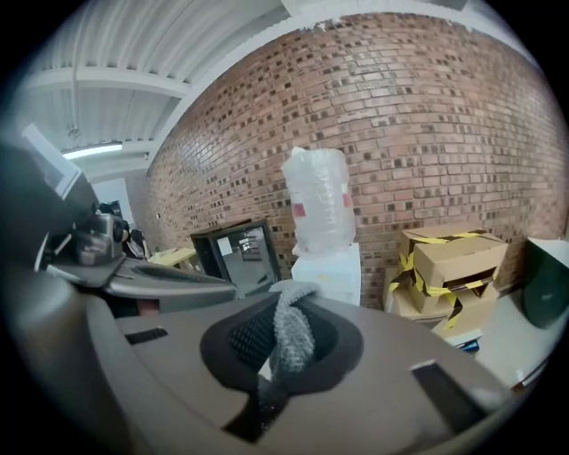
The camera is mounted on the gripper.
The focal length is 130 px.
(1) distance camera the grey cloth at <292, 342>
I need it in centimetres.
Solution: 7.6 cm.
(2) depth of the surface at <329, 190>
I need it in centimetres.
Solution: 46.9 cm.
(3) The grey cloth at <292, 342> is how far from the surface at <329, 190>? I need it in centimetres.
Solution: 47.2 cm.
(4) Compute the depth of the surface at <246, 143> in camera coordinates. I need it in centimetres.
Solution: 87.7 cm.
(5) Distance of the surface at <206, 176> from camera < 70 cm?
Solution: No.
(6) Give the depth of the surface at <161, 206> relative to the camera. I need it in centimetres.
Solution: 204.4 cm.
